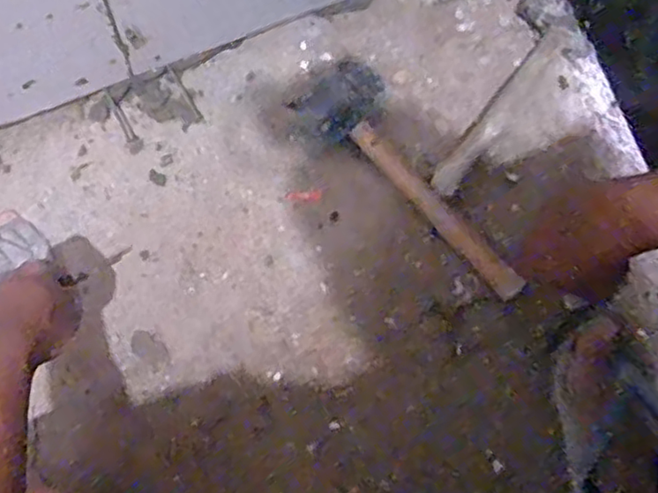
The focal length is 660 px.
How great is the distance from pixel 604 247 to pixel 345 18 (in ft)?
1.275

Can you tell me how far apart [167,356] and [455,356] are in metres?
0.298

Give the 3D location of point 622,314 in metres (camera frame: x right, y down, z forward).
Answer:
(0.298, 0.064, 0.753)

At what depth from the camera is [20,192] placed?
2.283ft

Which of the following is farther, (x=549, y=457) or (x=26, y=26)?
(x=549, y=457)

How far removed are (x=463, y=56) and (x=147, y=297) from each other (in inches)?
18.46

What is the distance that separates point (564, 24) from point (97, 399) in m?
0.674

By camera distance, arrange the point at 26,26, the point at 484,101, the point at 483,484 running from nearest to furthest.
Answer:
the point at 26,26 < the point at 483,484 < the point at 484,101

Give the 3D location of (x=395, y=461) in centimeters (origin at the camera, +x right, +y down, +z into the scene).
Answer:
(5.9, 20.5, 69.2)

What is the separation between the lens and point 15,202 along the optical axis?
0.692 meters

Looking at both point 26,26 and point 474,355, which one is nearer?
point 26,26

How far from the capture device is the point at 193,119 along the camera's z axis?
2.396 feet

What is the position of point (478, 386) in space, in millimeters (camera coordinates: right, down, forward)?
(145, 137, 721)

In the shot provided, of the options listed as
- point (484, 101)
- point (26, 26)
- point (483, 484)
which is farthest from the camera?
point (484, 101)

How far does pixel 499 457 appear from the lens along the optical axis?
0.704 meters

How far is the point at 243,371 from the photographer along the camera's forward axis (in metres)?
0.696

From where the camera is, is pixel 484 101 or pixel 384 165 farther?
pixel 484 101

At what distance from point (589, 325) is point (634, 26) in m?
0.314

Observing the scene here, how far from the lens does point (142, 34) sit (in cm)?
61.7

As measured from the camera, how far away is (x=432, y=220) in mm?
733

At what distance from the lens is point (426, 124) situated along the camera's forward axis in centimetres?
77.9

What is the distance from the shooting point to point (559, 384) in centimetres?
72.1

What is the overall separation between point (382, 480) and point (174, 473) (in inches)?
7.98
